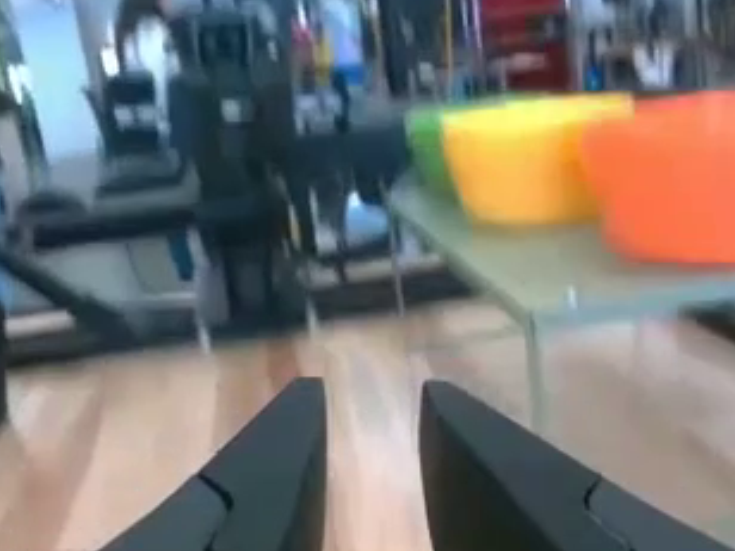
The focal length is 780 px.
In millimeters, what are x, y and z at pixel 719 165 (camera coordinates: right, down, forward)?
(146, -46, 336)

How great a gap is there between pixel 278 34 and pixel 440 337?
29.9cm

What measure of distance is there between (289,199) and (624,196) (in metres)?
0.403

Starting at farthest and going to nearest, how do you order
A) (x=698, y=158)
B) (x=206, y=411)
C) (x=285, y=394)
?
(x=206, y=411) → (x=698, y=158) → (x=285, y=394)

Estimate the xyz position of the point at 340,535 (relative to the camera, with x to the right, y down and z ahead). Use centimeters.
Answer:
(-1.6, 14.6, 43.4)

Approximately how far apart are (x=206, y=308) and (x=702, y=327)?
44.5 centimetres

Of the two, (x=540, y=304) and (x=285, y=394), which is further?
(x=540, y=304)

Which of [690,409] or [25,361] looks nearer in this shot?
[690,409]

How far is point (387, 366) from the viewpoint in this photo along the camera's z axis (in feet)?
2.176

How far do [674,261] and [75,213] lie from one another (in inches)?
43.39

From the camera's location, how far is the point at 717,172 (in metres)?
0.338

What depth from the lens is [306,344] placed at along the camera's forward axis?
2.419 ft

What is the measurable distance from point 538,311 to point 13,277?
56.6 centimetres

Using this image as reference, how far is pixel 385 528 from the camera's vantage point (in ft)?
1.435

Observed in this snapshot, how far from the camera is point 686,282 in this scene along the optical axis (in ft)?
1.162

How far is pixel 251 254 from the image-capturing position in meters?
0.731

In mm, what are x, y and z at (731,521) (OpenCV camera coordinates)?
(185, 126, 410)

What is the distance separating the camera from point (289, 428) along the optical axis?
0.087 metres

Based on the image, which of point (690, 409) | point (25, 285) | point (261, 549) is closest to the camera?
point (261, 549)

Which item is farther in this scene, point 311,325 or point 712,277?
point 311,325

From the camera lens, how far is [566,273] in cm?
39.3

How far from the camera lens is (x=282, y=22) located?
0.634 metres

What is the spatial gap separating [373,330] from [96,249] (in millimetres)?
674
